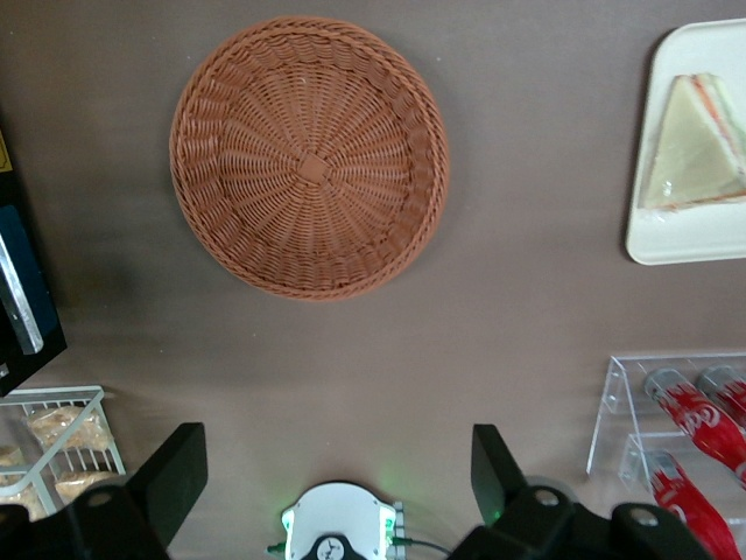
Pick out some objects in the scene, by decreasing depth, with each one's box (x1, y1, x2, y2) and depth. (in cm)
plastic wrapped bread: [55, 471, 119, 504], 68.4 cm
clear acrylic rack: [586, 354, 746, 554], 68.1 cm
white wire basket: [0, 385, 126, 514], 63.8 cm
plastic wrapped bread: [27, 406, 113, 452], 63.3 cm
white rectangular tray: [627, 19, 746, 265], 55.6 cm
red soda bottle: [646, 452, 741, 560], 55.0 cm
red soda bottle: [645, 369, 746, 489], 54.2 cm
round wicker basket: [170, 18, 449, 300], 50.5 cm
wrapped triangle sandwich: [640, 74, 746, 209], 50.1 cm

